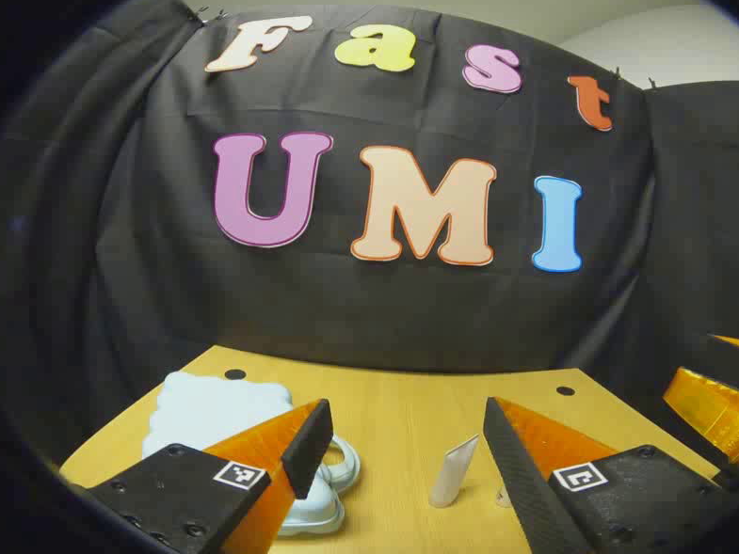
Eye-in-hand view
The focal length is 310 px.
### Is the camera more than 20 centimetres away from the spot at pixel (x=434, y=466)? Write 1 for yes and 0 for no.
1

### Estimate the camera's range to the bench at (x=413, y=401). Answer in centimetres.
60.7 centimetres

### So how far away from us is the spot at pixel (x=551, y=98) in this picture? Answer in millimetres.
620 millimetres

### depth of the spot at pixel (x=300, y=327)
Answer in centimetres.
73.8 centimetres

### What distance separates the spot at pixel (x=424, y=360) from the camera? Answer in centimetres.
73.9 centimetres

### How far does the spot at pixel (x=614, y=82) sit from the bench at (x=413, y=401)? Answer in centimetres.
138.2 centimetres

